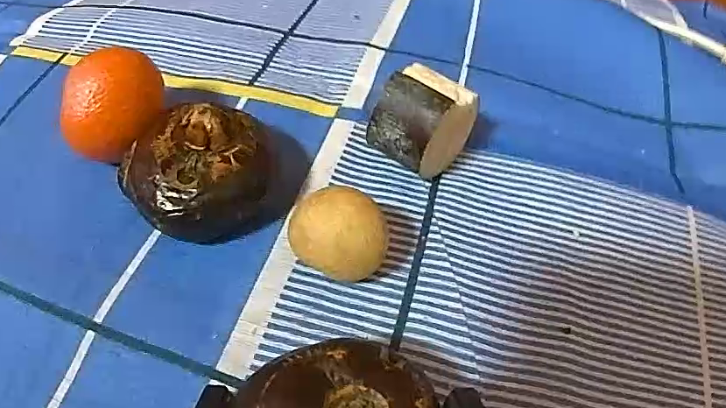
0.05 meters of clearance, enough for the small yellow fruit at [338, 232]?

Yes.

What's the camera's distance to the orange at [114, 89]? Report lengths in metres. Reply in plain English.

The camera depth at the orange at [114, 89] is 0.151 meters.

How far back from the lens is the small yellow fruit at [338, 232]? Report lengths in metres. Reply in plain English.

The camera sees the small yellow fruit at [338, 232] at a depth of 0.134 meters.

So how far is the orange at [114, 89] from the small yellow fruit at [338, 232]? Report lengths in metres. Reply in plain English.

A straight line from the orange at [114, 89] to the small yellow fruit at [338, 232] would be 0.084 meters long.

